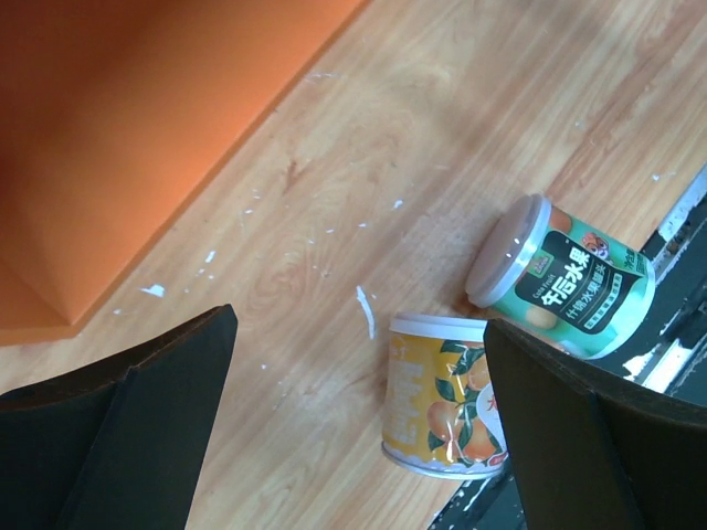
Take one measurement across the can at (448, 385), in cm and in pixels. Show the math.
Real size ≈ 7.4 cm
Endpoints: (442, 477), (453, 318)
Size in the image = √((453 − 442)² + (477 − 318)²) = 159 px
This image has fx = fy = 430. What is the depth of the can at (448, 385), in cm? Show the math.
Distance = focal length × real size ÷ size in the image = 430 × 7.4 ÷ 159 = 20.0 cm
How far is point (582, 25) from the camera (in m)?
0.282
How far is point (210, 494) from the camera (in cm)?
26.5
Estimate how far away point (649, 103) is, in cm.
27.5
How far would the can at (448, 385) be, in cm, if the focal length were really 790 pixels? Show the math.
Distance = focal length × real size ÷ size in the image = 790 × 7.4 ÷ 159 = 36.8 cm
